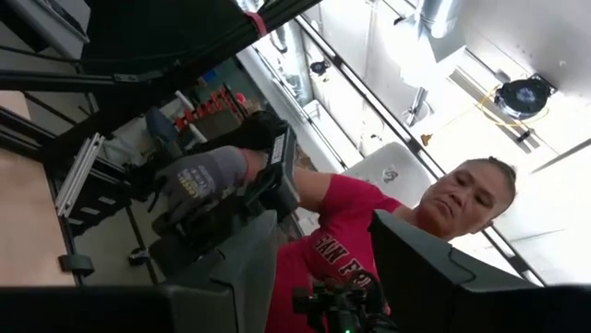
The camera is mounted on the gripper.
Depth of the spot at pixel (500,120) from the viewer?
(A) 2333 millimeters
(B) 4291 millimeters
A
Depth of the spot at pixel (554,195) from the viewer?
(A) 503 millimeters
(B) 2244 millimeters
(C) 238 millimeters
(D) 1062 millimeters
B
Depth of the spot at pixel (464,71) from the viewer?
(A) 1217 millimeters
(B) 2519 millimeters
B
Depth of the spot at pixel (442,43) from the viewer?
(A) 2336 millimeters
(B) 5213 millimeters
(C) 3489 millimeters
A
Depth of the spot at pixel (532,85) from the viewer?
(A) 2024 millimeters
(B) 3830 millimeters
A
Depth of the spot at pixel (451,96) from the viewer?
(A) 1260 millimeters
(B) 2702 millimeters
B
